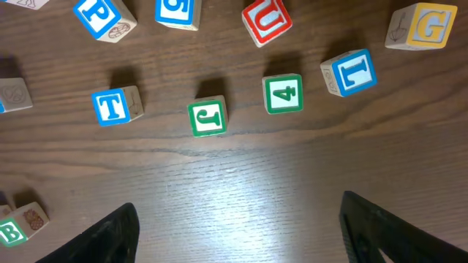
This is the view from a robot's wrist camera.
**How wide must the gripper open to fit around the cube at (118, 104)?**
4.0 cm

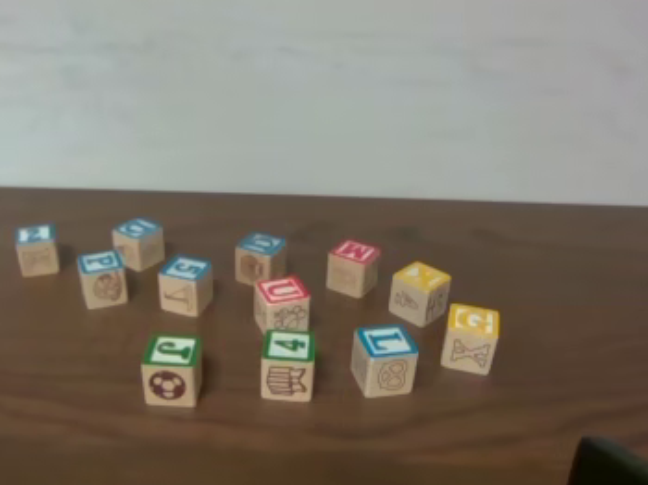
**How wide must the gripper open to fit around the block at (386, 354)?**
3.8 cm

